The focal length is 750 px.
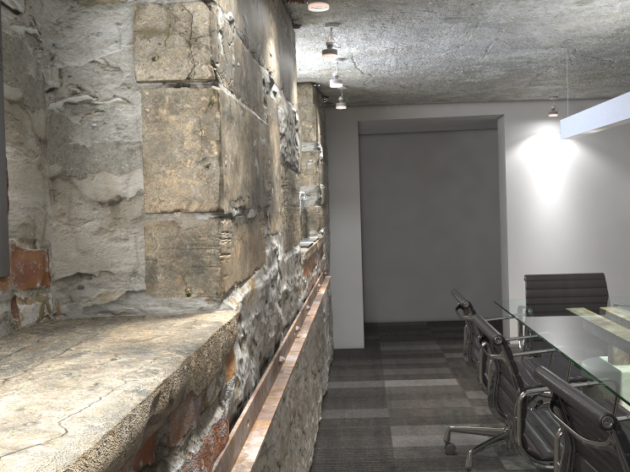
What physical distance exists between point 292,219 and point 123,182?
1608mm

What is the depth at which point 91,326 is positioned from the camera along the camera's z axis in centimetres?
151

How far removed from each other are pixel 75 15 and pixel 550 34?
288 centimetres

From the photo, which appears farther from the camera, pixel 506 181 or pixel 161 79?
pixel 506 181

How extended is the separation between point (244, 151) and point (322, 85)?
11.8 feet

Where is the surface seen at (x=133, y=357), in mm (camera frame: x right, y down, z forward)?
(-279, 187, 1177)

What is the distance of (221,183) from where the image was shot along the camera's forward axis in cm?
160

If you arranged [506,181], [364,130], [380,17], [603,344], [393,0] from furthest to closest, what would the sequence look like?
[364,130] > [506,181] > [380,17] > [393,0] > [603,344]

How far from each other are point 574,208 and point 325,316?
2.58 m

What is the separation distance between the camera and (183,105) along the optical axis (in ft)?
5.21

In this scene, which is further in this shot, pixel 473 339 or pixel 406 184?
pixel 406 184

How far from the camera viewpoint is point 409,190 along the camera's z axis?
7929 millimetres

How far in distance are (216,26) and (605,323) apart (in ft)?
8.23

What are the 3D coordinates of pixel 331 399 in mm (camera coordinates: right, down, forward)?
(108, 1078, 4977)

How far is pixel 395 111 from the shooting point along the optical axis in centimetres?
655

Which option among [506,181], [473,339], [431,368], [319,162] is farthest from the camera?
[506,181]

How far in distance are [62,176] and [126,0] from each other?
396mm

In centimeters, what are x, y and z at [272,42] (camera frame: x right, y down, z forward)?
(-15, -68, 264)

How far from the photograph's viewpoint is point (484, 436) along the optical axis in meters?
4.09

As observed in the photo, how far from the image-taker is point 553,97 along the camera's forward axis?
6.24m

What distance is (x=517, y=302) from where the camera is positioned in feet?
13.7

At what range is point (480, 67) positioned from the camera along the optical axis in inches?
188

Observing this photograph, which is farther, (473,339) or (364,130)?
(364,130)
